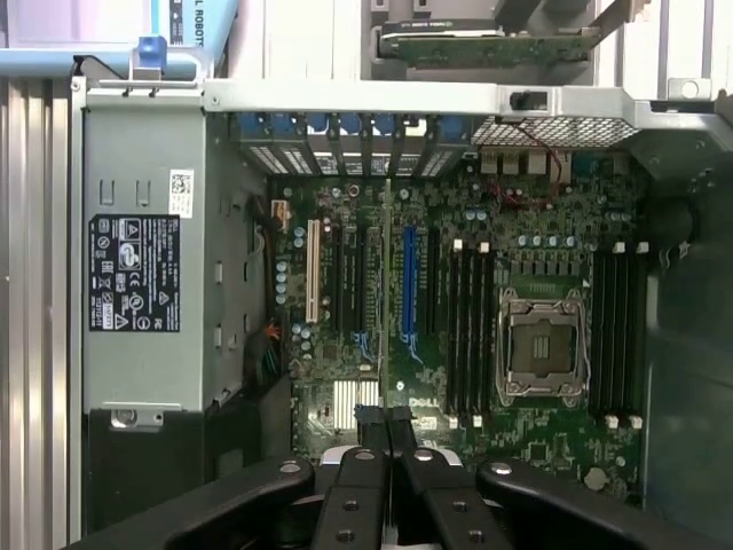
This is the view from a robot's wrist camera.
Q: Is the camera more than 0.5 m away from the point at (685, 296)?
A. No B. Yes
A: A
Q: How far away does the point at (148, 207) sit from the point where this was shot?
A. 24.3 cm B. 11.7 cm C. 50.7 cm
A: A
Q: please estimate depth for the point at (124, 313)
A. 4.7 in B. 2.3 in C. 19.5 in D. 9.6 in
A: D
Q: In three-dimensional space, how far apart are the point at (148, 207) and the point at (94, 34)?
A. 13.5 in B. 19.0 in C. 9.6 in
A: C
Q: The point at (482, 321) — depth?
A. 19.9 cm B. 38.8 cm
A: B
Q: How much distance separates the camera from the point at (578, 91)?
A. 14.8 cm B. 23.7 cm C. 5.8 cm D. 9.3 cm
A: B
